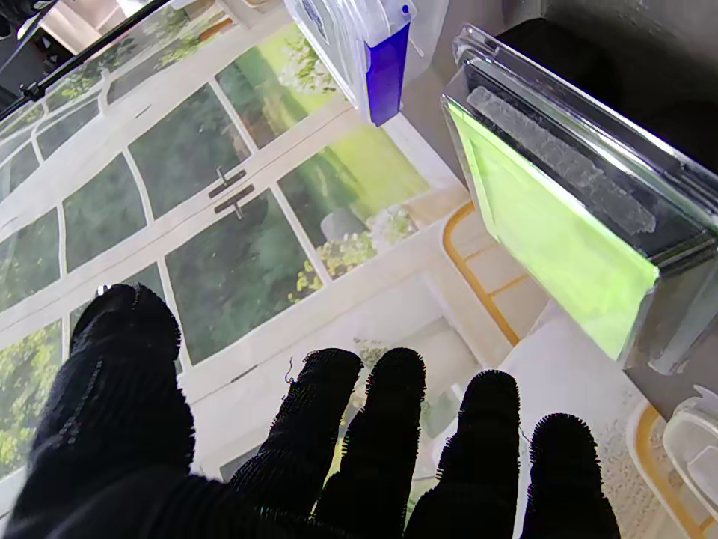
Query: Is it the surface at (x=274, y=466) or the green lid at (x=565, y=224) that's closer to the camera?
(1) the surface at (x=274, y=466)
(2) the green lid at (x=565, y=224)
Result: 1
Query: What's the distance from my viewpoint to the surface at (x=491, y=22)?
(1) 5.1 inches
(2) 18.1 inches
(3) 9.6 inches
Result: 3
Query: What's the distance from my viewpoint to the surface at (x=265, y=256)?
(1) 21.9 inches
(2) 8.9 inches
(3) 13.9 inches
Result: 1
Query: How far does the surface at (x=132, y=379) lie from the point of view of this shot?
(1) 7.2 inches
(2) 11.8 inches
(3) 4.4 inches
(4) 2.7 inches
Result: 4
Query: In this picture, how far from the camera is the surface at (x=62, y=108)?
(1) 49.7 inches
(2) 35.0 inches
Result: 2
